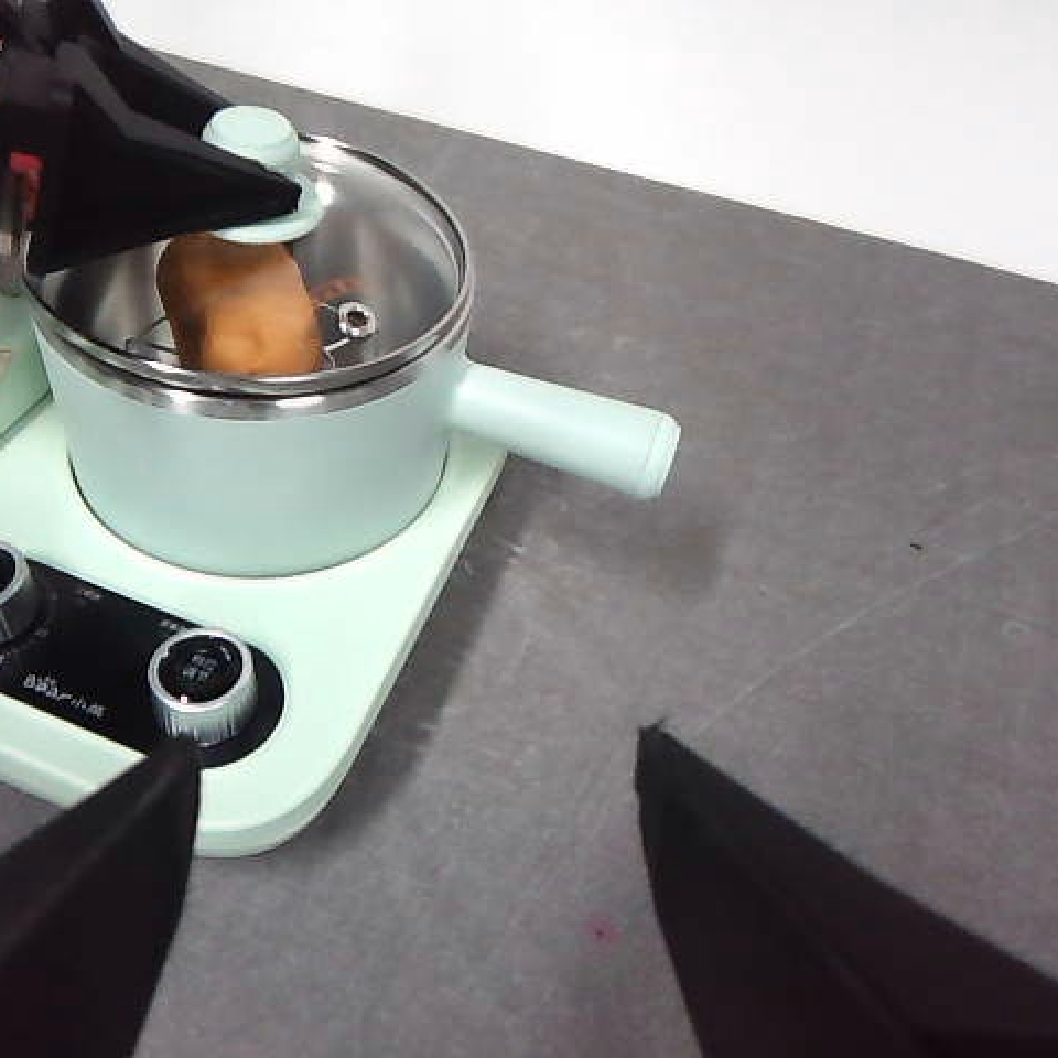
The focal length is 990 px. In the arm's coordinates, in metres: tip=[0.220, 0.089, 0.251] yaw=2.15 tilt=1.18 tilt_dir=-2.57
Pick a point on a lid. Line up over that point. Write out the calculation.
Lid: pixel (355, 267)
Spot straight below the gripper: below the picture
Error right in the picture ≈ -0.023 m
Error up in the picture ≈ 0.288 m
Picture right, in the arm's axes = (cos(yaw), sin(yaw)) = (cos(2.15), sin(2.15)) = (-0.547, 0.837)
Picture up, in the arm's axes = (-sin(yaw), cos(yaw)) = (-0.837, -0.547)
Move = error right · picture right + error up · picture up = -0.023 · (-0.547, 0.837) + 0.288 · (-0.837, -0.547) = (-0.228, -0.177) m
Target = tip + move = (0.220, 0.089) + (-0.228, -0.177) = (-0.008, -0.088) m
Length of the move = √((-0.228)² + (-0.177)²) = 0.289 m
Lined up before moving (within 0.02 m)? 0.289 ≥ 0.02, so no
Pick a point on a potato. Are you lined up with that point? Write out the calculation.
Potato: pixel (243, 305)
Spot straight below the gripper: below the picture
Error right in the picture ≈ -0.061 m
Error up in the picture ≈ 0.238 m
Picture right, in the arm's axes = (cos(yaw), sin(yaw)) = (cos(2.15), sin(2.15)) = (-0.547, 0.837)
Picture up, in the arm's axes = (-sin(yaw), cos(yaw)) = (-0.837, -0.547)
Move = error right · picture right + error up · picture up = -0.061 · (-0.547, 0.837) + 0.238 · (-0.837, -0.547) = (-0.166, -0.181) m
Target = tip + move = (0.220, 0.089) + (-0.166, -0.181) = (0.054, -0.092) m
Length of the move = √((-0.166)² + (-0.181)²) = 0.246 m
Lined up (within 0.02 m)? 0.246 ≥ 0.02, so no
